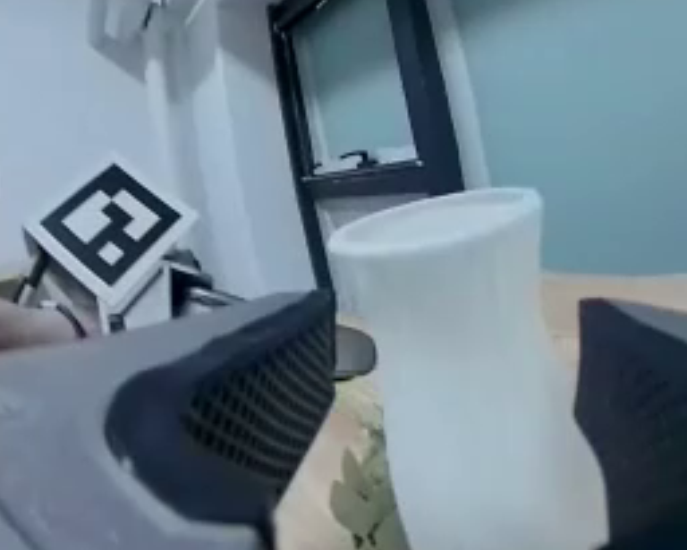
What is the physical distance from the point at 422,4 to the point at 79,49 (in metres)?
2.36

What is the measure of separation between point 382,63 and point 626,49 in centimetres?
85.2

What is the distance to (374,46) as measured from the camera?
50.44 inches

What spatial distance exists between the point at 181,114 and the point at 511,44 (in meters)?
2.04

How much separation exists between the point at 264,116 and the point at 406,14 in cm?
97.6

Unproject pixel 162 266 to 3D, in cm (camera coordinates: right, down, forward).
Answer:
(-8.9, 0.0, 20.9)

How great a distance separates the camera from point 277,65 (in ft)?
5.76

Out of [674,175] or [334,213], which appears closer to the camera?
[674,175]

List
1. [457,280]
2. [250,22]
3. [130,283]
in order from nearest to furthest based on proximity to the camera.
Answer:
[457,280]
[130,283]
[250,22]

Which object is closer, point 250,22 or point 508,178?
point 508,178

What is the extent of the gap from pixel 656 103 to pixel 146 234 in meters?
0.92

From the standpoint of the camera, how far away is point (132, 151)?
8.167ft

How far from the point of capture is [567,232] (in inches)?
37.97

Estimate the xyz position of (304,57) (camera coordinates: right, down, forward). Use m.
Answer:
(-0.215, -0.957, 1.693)

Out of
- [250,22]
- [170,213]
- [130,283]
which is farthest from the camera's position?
[250,22]

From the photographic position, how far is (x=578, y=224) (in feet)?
3.04

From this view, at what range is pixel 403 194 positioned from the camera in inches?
54.21

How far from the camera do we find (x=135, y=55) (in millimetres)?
2372

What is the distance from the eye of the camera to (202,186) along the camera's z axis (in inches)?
94.66

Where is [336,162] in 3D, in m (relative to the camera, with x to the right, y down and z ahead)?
(-0.036, -0.442, 1.624)

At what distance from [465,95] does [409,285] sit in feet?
3.60

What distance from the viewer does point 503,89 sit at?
94.5 centimetres

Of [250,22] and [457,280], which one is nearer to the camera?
[457,280]
